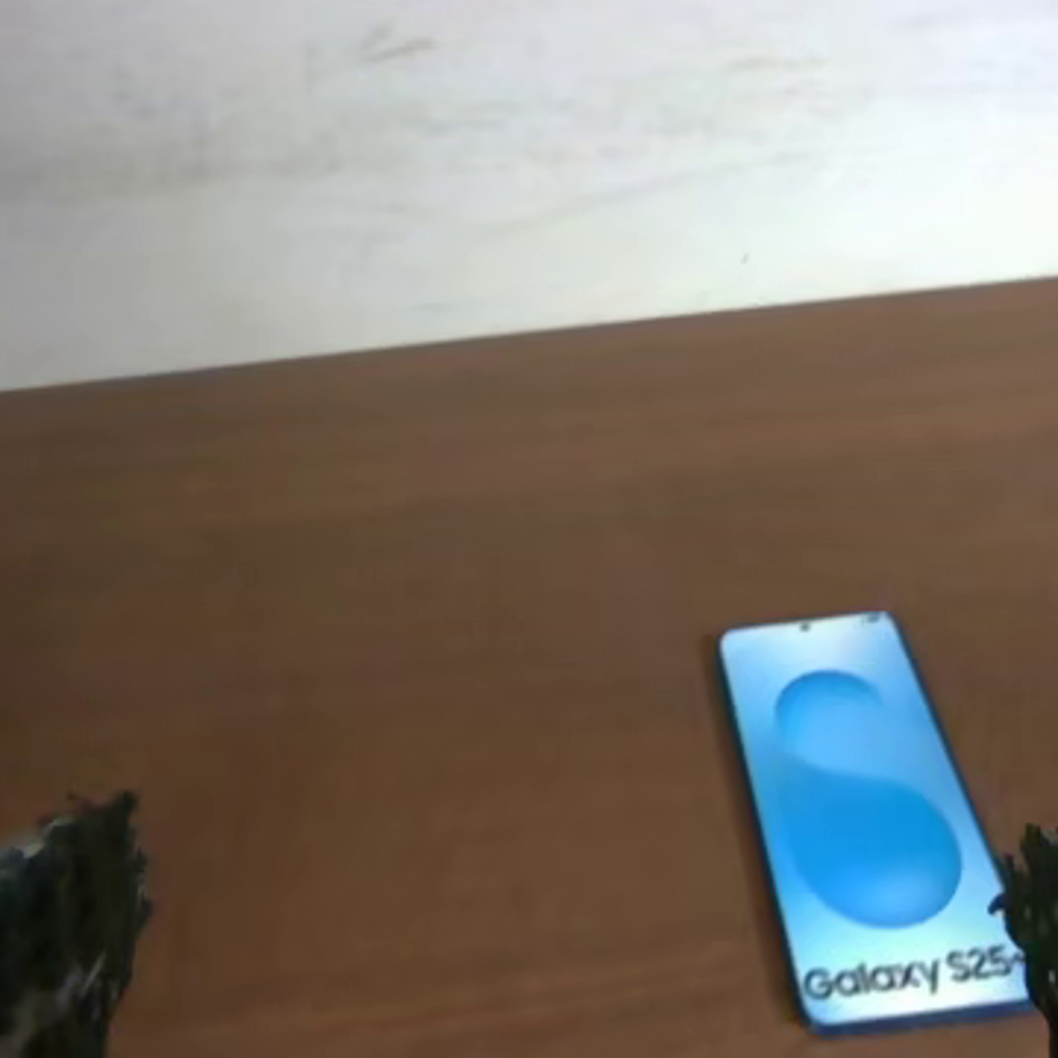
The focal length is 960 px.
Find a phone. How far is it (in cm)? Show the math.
Position in the image: (877, 856)
Edges: (765, 846), (968, 798)
Size in the image = √((968 − 765)² + (846 − 798)²) = 209 px
Real size ≈ 7.4 cm
Depth = focal length × real size ÷ size in the image = 960 × 7.4 ÷ 209 = 34.0 cm
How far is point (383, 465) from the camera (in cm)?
51.2
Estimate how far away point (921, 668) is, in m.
0.39
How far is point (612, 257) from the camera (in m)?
0.57
